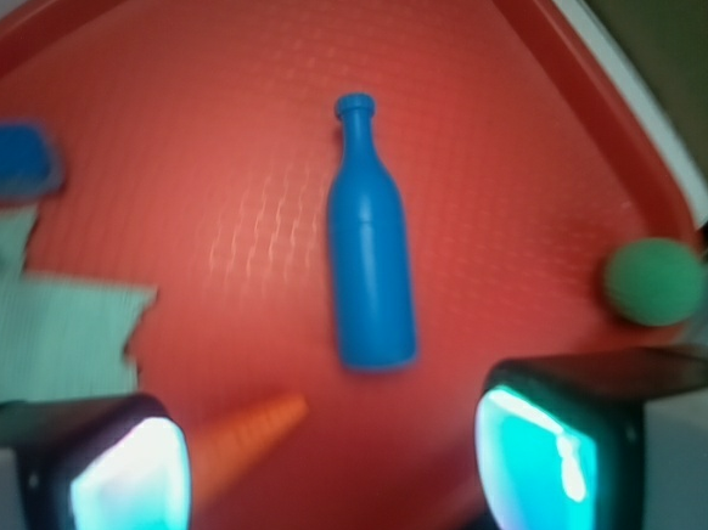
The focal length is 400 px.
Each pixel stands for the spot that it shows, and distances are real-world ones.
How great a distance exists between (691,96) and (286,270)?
236mm

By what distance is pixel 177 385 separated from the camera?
0.18 meters

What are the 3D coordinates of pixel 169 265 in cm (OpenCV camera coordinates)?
(-8.9, 0.0, 18.9)

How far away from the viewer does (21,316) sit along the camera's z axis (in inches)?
6.92

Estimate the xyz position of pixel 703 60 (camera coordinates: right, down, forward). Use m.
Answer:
(0.179, -0.105, 0.189)

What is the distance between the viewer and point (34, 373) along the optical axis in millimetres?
173

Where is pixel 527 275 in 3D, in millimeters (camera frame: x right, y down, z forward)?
(90, 5, 209)

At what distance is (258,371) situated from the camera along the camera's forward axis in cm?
18.8

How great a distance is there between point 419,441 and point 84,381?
16.3cm

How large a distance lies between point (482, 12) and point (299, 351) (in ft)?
0.69

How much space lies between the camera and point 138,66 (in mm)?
198

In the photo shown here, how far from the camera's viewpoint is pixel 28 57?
19.0cm

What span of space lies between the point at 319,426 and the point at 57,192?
0.17m

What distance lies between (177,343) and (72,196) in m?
0.09

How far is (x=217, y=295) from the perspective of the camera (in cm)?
19.0

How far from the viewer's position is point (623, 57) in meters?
0.22

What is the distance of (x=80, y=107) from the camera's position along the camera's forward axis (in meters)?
0.19

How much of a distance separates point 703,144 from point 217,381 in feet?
0.95
